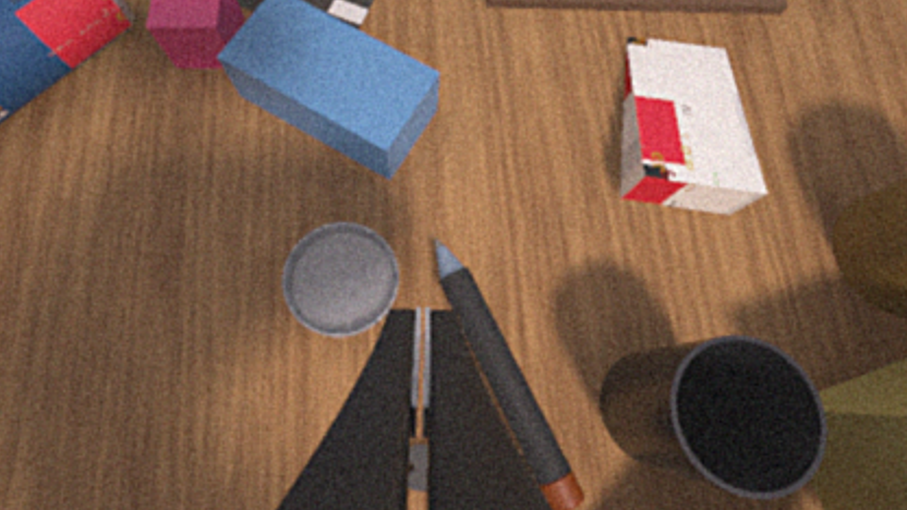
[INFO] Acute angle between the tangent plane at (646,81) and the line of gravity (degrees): 74
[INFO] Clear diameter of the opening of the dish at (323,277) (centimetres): 5.2
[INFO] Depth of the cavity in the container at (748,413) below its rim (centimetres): 6.7
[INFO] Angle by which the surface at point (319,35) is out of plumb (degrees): 90
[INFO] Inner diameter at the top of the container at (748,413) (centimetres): 4.8
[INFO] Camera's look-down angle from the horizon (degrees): 75
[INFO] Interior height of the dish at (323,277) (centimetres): 0.8
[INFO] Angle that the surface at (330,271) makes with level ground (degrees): 0
